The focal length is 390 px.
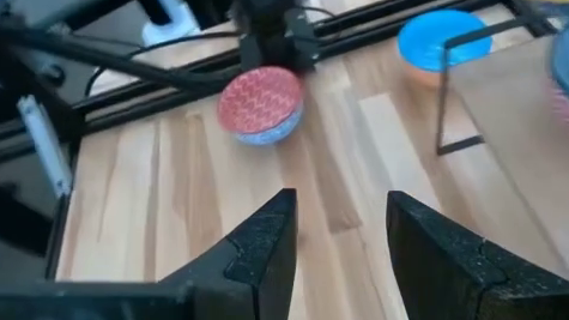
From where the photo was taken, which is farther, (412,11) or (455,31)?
(412,11)

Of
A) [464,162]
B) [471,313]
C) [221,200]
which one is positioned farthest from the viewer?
[221,200]

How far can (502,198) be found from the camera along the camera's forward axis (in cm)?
43.4

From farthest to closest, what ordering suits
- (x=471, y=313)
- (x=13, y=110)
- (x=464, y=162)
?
(x=13, y=110) → (x=464, y=162) → (x=471, y=313)

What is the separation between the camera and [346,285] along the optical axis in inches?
16.90

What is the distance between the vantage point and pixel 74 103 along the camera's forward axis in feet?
2.275

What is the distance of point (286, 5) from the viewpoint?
57.2cm

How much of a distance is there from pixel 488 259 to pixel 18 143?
0.807 metres

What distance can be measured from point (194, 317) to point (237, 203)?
0.495 m

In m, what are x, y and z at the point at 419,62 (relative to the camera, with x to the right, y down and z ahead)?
(0.180, -0.129, 0.499)

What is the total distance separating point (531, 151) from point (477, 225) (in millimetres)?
152

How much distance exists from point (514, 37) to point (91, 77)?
0.734 m

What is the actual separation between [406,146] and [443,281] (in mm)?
456

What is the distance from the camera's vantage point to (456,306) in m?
0.066

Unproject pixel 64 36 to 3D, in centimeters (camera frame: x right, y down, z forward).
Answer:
(-30.9, -17.4, 55.2)

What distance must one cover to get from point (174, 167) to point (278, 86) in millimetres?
198

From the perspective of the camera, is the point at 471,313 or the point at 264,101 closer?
the point at 471,313

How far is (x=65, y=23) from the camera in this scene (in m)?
0.872

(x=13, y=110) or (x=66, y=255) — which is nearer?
(x=66, y=255)

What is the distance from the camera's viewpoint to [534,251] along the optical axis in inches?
15.57

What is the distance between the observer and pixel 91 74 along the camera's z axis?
74.6 cm

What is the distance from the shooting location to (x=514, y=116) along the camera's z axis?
1.040ft

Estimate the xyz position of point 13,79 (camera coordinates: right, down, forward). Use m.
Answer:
(-0.380, -0.114, 0.559)
